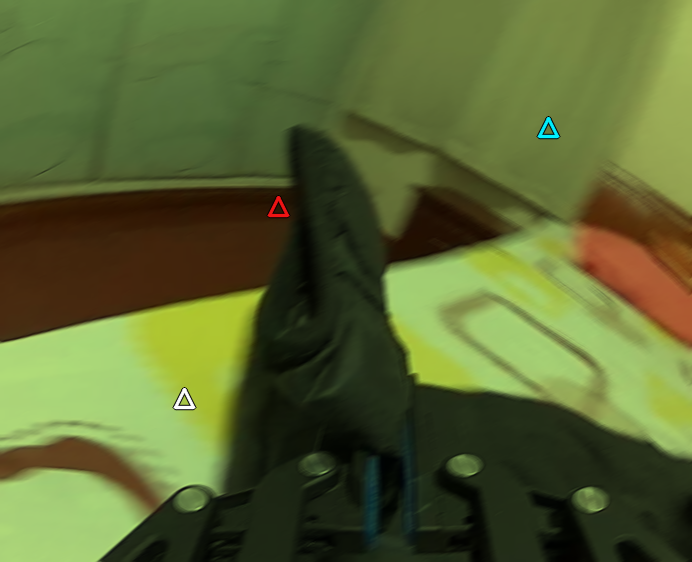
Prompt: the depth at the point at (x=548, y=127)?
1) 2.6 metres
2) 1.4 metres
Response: 2)

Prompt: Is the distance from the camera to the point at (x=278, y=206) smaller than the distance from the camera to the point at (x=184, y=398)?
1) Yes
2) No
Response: 2)

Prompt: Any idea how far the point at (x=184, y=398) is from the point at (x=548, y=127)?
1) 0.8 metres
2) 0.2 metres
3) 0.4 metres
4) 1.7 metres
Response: 4)

